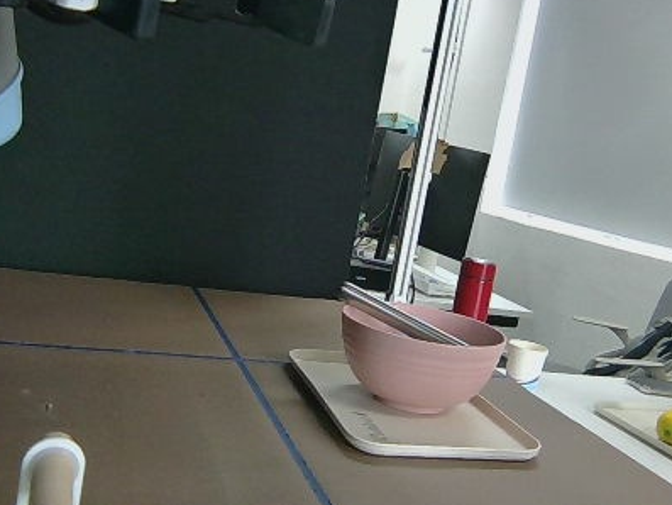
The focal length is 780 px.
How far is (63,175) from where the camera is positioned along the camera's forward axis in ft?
4.17

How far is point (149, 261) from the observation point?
1.34 m

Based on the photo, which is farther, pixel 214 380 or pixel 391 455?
pixel 214 380

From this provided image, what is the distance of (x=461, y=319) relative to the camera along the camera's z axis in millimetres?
1006

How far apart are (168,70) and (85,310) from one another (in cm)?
43.9

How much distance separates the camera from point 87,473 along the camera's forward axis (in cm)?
63.7

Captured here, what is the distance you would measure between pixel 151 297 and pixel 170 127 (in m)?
0.29

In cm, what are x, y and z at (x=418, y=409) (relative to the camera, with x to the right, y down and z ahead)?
(9.3, 17.5, 88.0)

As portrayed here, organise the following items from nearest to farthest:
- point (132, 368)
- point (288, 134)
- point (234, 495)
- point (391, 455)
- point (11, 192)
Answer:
point (234, 495) < point (391, 455) < point (132, 368) < point (11, 192) < point (288, 134)

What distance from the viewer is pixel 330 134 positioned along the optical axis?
1.41m

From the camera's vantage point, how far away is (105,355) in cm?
93.7

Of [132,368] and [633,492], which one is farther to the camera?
[132,368]

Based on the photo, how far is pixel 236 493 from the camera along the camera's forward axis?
25.41 inches

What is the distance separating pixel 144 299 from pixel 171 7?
91.2 cm

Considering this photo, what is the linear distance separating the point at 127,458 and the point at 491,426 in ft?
1.41

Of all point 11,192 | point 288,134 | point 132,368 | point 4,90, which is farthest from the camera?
point 288,134

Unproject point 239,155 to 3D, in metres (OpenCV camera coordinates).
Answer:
(-0.168, -0.170, 1.358)

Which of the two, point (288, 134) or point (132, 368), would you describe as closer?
point (132, 368)

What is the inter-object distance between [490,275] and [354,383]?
1.659 ft

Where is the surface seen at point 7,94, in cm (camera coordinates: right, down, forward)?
(-18.7, -9.0, 44.0)

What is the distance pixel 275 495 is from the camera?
65.4 centimetres

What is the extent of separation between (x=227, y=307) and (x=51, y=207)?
333 millimetres

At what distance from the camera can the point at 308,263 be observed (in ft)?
4.70
